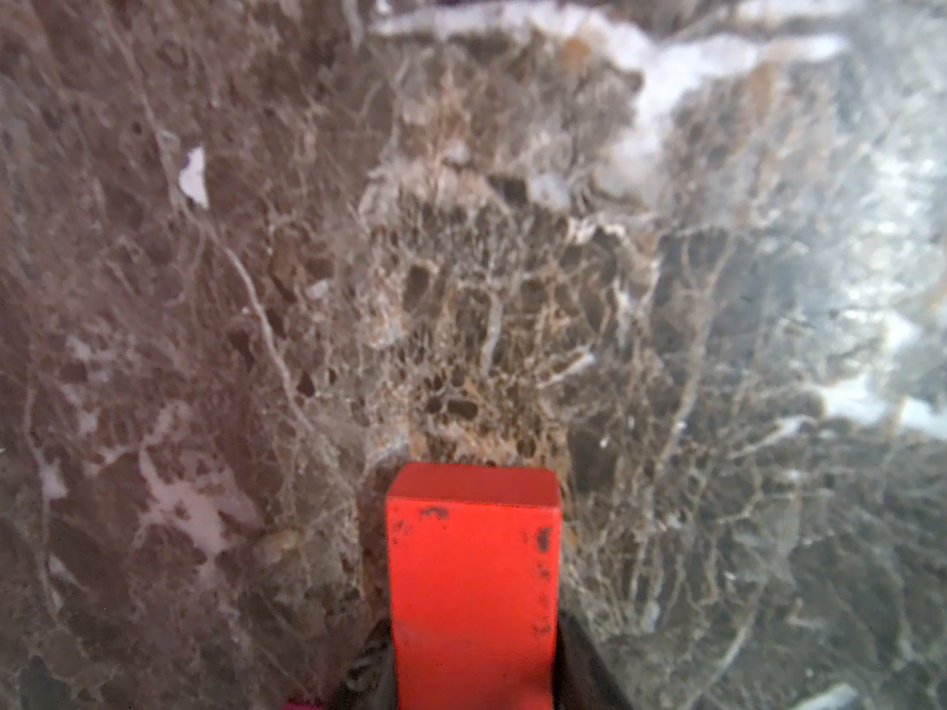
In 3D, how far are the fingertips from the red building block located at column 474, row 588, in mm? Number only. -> 25
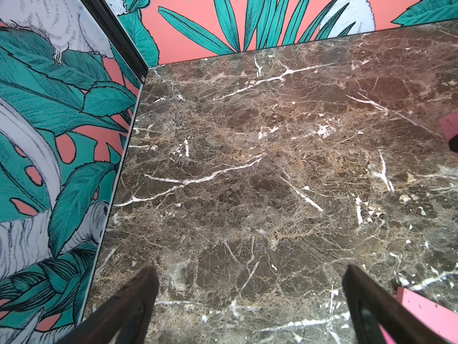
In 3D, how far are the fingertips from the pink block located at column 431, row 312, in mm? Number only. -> 270
